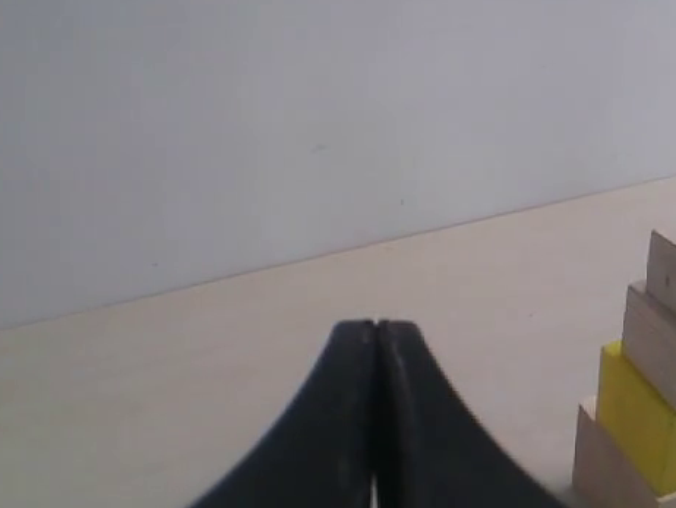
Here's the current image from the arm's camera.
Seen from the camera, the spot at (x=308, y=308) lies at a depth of 68.2 cm.
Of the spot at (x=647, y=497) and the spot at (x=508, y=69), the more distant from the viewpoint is the spot at (x=508, y=69).
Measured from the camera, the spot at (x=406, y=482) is 7.6 cm away.
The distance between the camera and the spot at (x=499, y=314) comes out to 64.8 cm.
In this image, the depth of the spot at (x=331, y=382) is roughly 9.5 cm.
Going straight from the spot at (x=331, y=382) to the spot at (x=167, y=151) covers 57.3 cm.
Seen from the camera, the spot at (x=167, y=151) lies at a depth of 63.8 cm.
